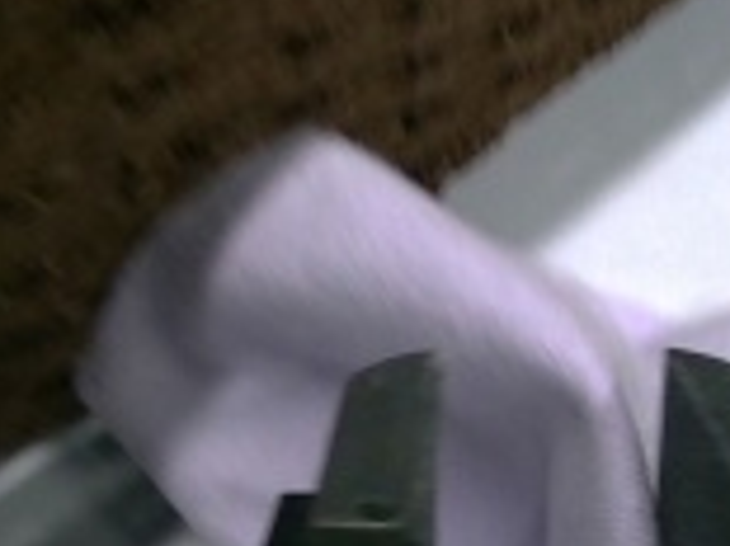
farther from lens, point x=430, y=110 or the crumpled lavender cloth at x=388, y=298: Point x=430, y=110
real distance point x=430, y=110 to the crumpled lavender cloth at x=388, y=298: 69 millimeters
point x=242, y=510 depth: 141 millimeters
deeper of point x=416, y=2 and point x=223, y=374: Point x=416, y=2
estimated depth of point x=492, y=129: 214 millimeters
